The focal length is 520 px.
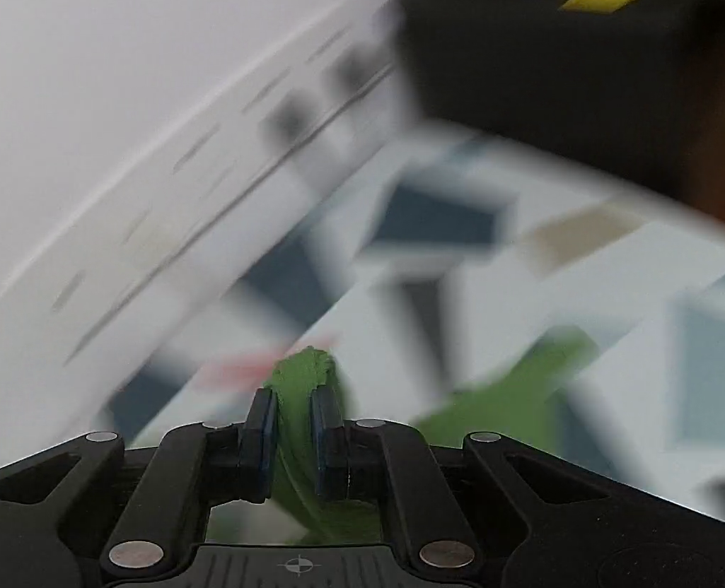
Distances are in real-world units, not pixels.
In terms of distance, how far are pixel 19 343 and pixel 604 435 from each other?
1.557 feet

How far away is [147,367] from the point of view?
47.5 cm

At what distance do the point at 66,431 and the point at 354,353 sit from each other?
0.31 m

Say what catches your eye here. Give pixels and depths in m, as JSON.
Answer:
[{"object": "dark cabinet", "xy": [544, 63], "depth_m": 0.379}]

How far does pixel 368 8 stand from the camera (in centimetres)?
49.3

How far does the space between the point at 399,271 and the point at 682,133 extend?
0.829ft

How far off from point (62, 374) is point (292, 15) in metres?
0.41

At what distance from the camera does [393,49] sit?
1.741 feet

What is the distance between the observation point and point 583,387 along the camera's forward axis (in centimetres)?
31.0

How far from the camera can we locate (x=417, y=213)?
0.47 metres

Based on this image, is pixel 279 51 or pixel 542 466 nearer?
pixel 542 466

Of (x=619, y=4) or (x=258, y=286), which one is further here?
(x=258, y=286)

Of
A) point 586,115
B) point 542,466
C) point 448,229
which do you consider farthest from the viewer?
point 448,229

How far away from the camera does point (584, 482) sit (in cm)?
7.8

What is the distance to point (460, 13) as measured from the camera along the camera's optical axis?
40.5 cm

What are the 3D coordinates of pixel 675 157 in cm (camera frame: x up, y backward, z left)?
(10.0, -34.7, -24.2)

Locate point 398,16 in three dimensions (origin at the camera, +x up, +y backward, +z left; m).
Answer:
(0.261, -0.457, -0.041)

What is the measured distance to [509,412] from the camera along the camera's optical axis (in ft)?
1.05
